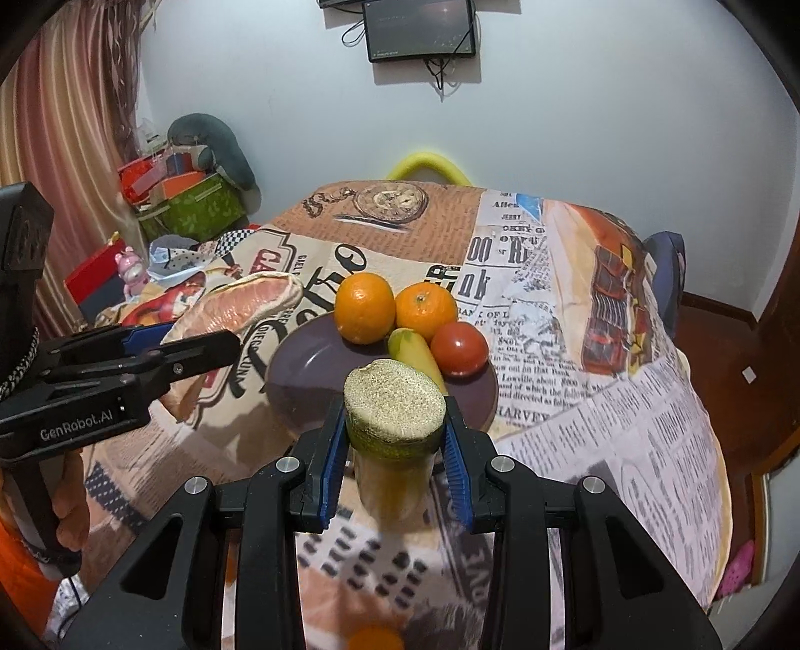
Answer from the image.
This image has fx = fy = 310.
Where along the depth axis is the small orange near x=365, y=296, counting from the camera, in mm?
That's 268 mm.
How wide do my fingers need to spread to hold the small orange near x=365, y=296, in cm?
Close to 5.5 cm.
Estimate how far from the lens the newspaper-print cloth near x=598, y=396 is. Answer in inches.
Roughly 8.8 in from the viewpoint.
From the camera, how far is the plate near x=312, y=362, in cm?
Roughly 27.5 cm from the viewpoint.
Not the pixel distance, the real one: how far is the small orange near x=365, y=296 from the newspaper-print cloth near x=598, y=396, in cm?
Looks like 22.7 cm.
